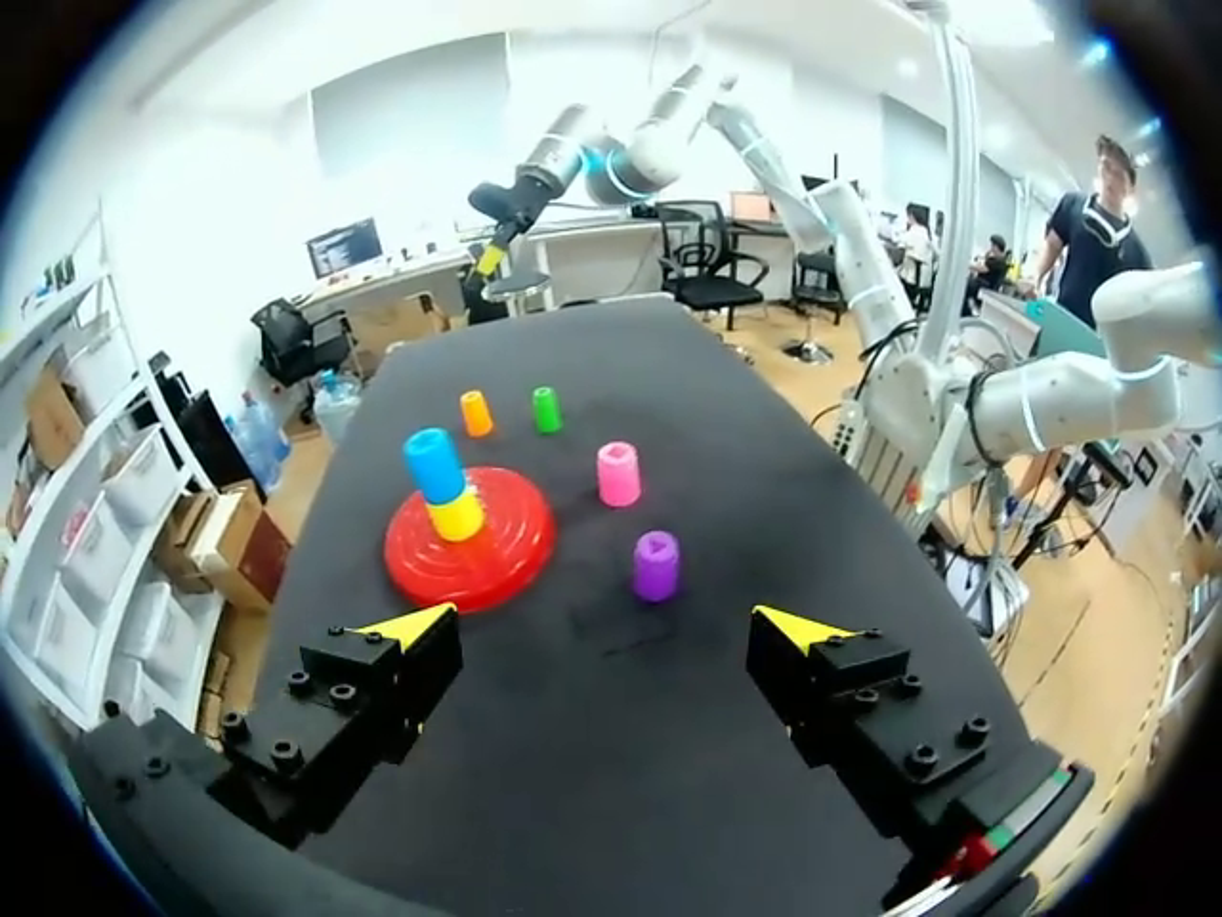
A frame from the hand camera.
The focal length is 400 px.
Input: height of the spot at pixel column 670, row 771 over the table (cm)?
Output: 0.0 centimeters
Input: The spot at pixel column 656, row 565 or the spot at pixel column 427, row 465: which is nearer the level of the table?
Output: the spot at pixel column 656, row 565
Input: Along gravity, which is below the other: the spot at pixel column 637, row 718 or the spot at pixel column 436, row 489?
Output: the spot at pixel column 637, row 718
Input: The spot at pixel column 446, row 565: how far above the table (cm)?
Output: 2.1 centimeters
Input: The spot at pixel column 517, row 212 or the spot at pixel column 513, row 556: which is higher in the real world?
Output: the spot at pixel column 517, row 212
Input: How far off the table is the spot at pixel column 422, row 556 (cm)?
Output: 2.2 centimeters
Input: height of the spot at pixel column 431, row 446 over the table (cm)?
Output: 12.2 centimeters
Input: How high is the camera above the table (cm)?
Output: 28.8 centimeters
